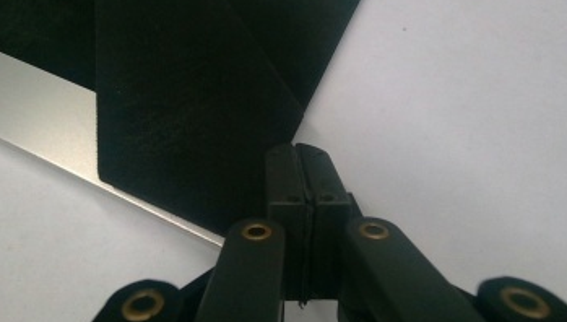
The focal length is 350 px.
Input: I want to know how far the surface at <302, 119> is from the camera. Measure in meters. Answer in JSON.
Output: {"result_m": 0.12}
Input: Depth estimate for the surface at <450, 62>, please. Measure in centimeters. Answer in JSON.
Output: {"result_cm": 14}
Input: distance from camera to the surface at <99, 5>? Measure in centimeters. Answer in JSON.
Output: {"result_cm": 14}
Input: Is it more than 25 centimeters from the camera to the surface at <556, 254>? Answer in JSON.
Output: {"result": false}
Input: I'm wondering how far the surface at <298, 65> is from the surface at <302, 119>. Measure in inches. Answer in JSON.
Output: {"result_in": 1}
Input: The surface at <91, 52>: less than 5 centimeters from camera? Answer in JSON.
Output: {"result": false}
